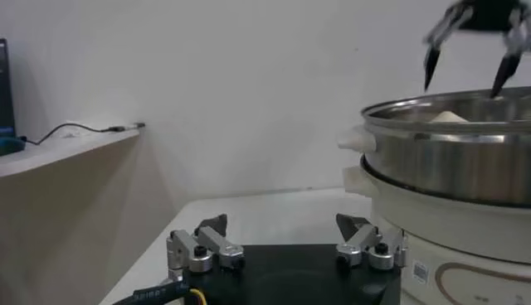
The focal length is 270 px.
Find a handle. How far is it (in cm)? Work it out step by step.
Position in the image: (357, 140)
Endpoints: (337, 139), (375, 139)
Apparent size = 375 - 337 = 38 px
Physical size ≈ 4.6 cm
Distance from the camera = focal length * physical size / apparent size = 270 * 4.6 / 38 = 32.7 cm
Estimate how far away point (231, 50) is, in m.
0.643
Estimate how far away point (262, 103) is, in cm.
66.5
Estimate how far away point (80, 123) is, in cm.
73.3
